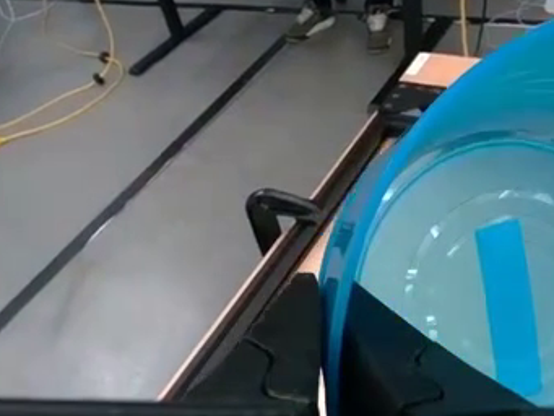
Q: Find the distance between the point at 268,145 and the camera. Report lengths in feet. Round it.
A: 7
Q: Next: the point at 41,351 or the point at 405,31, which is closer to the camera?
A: point at 41,351
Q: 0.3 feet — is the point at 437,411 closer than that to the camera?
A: Yes.
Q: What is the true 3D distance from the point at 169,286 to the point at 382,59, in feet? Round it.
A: 5
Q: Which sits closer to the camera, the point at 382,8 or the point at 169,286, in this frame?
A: point at 169,286
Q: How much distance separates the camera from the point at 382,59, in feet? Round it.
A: 8
